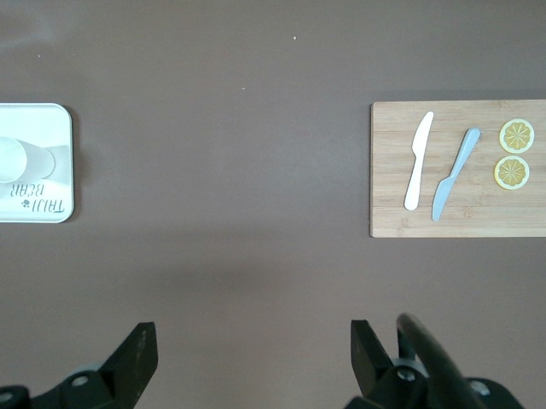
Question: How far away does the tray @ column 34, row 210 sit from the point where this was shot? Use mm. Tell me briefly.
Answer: Approximately 618 mm.

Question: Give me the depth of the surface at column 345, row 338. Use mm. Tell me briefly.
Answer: Close to 612 mm.

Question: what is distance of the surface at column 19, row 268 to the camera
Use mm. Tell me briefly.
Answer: I'd say 630 mm.

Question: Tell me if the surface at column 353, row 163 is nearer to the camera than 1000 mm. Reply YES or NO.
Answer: YES.

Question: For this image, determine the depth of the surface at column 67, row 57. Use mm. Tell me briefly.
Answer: Roughly 602 mm from the viewpoint.

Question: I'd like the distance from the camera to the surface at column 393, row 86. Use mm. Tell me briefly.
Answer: Roughly 583 mm.

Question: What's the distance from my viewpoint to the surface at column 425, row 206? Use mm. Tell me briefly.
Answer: Looks like 578 mm.

